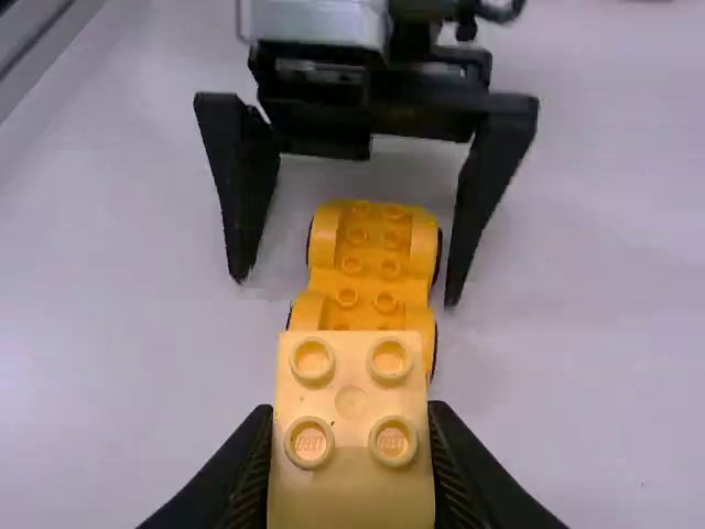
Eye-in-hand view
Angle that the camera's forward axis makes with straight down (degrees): 34
